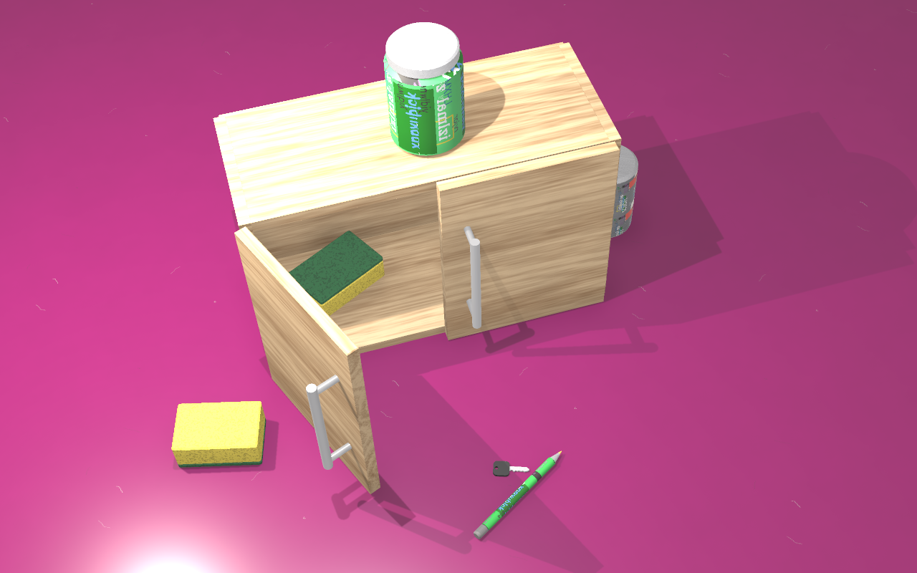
Q1. Give the depth of the sponge at <339, 271> relative to the camera.
(A) 3.0 m
(B) 1.5 m
A1. (B)

Q2. Give the depth of the key at <506, 468> relative to the camera.
(A) 0.9 m
(B) 1.4 m
A2. (B)

Q3. Give the depth of the jar at <425, 88> relative to the camera.
(A) 0.4 m
(B) 0.7 m
(C) 1.2 m
A3. (C)

Q4. Give the depth of the spot at <512, 515> relative to the camera.
(A) 1.3 m
(B) 0.4 m
(C) 0.7 m
A4. (A)

Q5. Give the depth of the spot at <573, 26> relative to the camera.
(A) 0.9 m
(B) 4.0 m
(C) 1.9 m
(D) 0.4 m
A5. (C)

